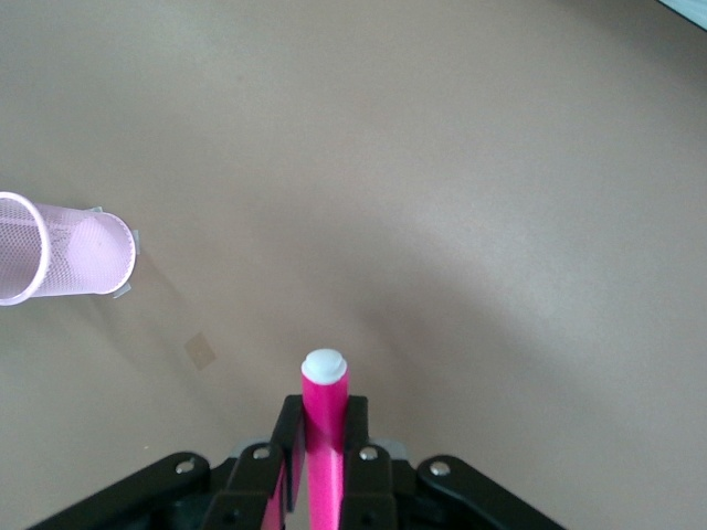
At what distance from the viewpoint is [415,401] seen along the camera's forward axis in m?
0.36

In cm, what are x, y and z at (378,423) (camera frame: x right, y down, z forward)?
(1.9, 13.3, 36.3)

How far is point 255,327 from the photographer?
389 mm

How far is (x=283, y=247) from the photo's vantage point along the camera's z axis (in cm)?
38.2

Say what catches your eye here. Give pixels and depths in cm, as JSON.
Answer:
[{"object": "magenta pen", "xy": [324, 436], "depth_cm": 14.3}]

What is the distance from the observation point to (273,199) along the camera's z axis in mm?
384

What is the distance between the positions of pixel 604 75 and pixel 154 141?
39.6 centimetres

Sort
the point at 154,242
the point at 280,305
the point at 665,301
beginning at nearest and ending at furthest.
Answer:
the point at 665,301, the point at 280,305, the point at 154,242

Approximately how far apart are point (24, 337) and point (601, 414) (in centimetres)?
55.6

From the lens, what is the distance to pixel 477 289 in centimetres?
34.4

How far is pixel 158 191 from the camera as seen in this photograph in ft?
1.35

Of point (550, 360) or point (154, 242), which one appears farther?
point (154, 242)

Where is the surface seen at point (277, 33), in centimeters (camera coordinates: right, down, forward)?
(-7.1, -21.0, 38.3)

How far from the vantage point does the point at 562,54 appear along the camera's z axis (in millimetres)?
328

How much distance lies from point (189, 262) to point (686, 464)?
43.7 centimetres

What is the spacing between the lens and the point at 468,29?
344 mm

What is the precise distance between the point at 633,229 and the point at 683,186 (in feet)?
0.15

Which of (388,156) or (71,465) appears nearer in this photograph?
(388,156)
